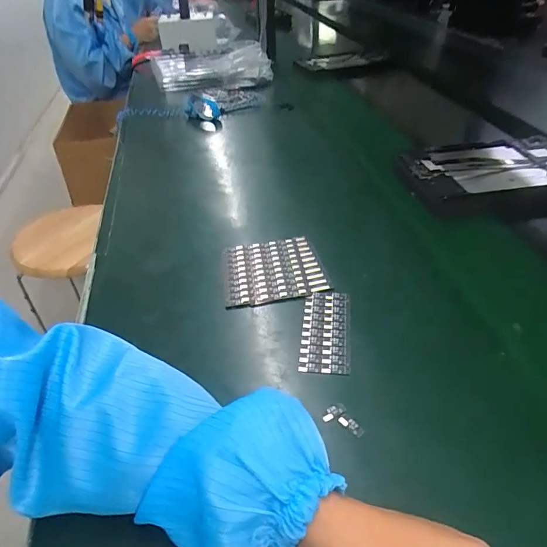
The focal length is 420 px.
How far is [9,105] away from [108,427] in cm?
140.0

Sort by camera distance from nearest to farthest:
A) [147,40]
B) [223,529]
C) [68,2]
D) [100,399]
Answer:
[223,529]
[100,399]
[68,2]
[147,40]

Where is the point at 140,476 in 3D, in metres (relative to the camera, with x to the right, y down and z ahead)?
(-0.075, 0.114, 0.236)

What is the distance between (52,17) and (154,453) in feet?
5.23

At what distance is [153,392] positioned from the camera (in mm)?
264

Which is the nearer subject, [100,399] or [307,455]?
[307,455]

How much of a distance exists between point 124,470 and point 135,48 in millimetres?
1469

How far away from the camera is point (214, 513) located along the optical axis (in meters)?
0.20

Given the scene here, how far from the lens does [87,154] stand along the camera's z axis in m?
1.27

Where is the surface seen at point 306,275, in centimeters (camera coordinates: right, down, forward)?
(3.5, 0.2, 44.7)

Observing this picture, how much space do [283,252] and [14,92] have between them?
4.143 feet

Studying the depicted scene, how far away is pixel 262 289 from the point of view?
1.426 feet

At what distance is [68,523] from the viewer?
267 mm

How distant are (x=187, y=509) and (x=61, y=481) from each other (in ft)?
0.28

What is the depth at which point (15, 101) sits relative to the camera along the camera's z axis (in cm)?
129.4

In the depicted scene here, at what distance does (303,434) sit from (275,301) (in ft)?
0.65

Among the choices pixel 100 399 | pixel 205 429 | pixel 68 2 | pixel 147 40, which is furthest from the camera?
pixel 147 40

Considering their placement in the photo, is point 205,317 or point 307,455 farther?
point 205,317

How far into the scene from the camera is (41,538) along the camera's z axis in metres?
0.26

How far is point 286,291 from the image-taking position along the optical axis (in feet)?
1.41

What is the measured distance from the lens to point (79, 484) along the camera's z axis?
0.798ft

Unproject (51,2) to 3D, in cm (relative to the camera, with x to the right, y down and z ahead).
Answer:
(-70.3, -85.9, 132.4)

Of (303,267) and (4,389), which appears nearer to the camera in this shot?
(4,389)
